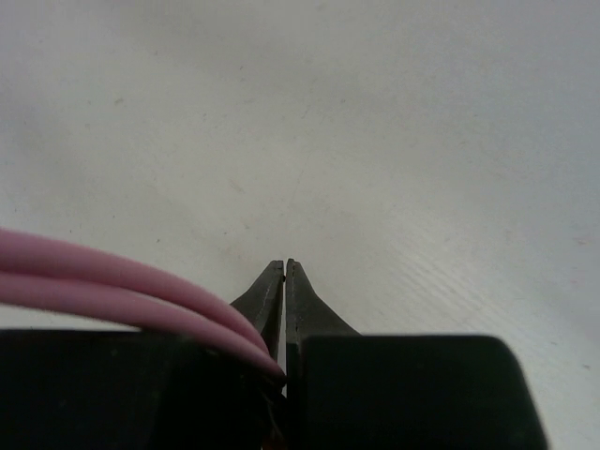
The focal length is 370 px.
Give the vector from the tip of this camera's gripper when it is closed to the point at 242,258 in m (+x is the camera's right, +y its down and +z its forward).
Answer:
(-0.021, -0.003, 0.025)

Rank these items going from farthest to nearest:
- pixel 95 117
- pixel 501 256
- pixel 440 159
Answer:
pixel 95 117 > pixel 440 159 > pixel 501 256

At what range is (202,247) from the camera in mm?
178

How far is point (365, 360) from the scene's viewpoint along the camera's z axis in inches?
1.31

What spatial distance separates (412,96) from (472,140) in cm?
4.3

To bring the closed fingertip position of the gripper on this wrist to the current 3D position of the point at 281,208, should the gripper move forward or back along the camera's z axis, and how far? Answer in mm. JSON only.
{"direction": "forward", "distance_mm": 35}

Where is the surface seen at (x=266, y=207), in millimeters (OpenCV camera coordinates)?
(-17, -12, 185)

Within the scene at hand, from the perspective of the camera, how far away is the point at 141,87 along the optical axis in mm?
224

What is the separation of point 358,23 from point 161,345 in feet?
0.851

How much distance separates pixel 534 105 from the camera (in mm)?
206

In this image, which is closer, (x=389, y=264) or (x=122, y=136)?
(x=389, y=264)

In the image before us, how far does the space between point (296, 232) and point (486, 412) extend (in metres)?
0.150

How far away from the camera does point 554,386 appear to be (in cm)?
14.5

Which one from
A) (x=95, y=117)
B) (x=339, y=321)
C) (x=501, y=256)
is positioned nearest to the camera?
(x=339, y=321)

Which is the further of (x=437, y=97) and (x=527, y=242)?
(x=437, y=97)

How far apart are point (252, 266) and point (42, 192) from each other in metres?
0.124

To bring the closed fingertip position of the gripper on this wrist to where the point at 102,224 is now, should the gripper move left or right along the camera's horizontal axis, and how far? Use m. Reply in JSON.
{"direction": "left", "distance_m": 0.094}

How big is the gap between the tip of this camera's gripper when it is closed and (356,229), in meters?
0.048

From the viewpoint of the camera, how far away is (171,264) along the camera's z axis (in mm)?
174

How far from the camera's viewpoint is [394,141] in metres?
0.199

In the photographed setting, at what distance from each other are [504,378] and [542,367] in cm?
14.8

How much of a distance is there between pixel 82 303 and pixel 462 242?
0.540 feet

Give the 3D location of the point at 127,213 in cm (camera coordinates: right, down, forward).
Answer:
(-8.8, -0.9, 18.8)

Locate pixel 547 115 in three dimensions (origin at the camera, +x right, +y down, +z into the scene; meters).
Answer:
(0.138, -0.064, 0.203)

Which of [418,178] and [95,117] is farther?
[95,117]

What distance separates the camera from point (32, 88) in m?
0.228

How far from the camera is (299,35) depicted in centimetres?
23.8
